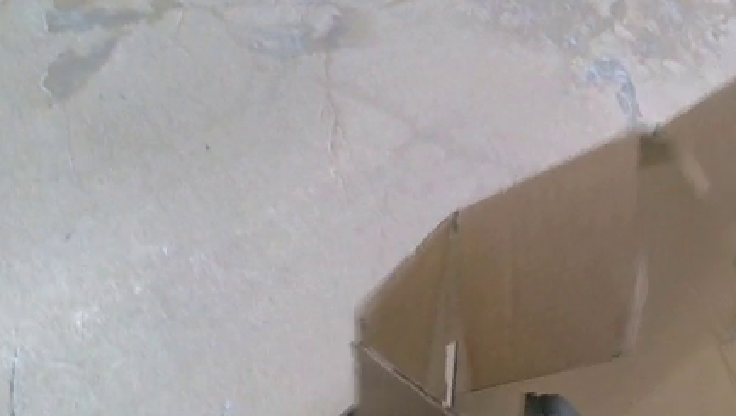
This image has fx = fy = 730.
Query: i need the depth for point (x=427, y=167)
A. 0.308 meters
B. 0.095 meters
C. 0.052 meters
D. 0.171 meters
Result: A
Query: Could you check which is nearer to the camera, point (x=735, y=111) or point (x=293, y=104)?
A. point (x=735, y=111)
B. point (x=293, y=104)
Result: A
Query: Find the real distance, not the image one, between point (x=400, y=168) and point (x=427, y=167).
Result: 0.012 meters
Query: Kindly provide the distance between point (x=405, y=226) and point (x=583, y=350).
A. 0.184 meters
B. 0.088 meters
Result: A
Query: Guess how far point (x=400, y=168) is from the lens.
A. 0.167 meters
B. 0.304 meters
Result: B
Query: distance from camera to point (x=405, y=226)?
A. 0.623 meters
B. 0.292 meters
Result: B
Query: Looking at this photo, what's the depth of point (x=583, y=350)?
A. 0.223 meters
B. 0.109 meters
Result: B
